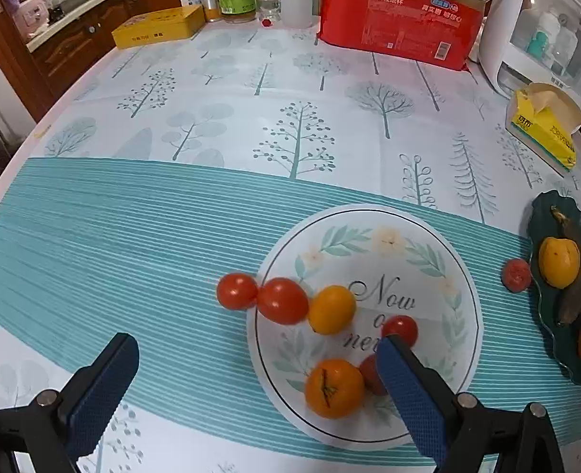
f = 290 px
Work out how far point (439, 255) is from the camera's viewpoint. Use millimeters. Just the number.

242

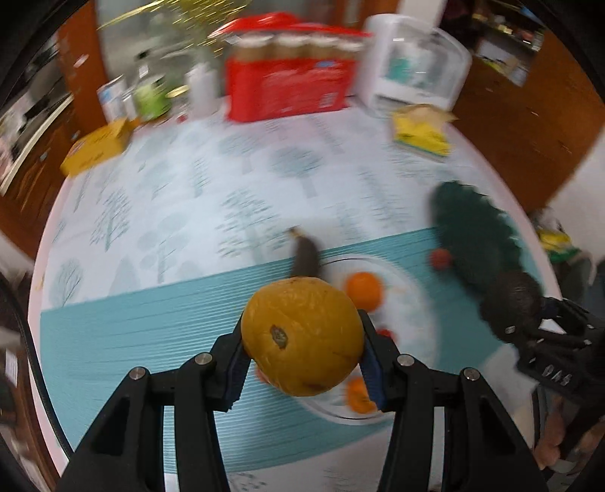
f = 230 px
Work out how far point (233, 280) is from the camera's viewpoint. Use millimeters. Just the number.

258

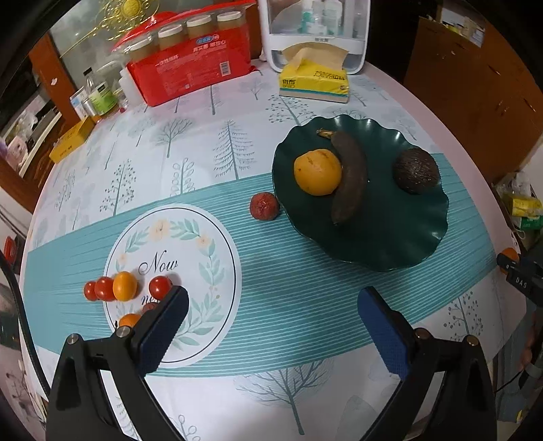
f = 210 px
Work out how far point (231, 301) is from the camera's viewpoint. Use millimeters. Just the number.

201

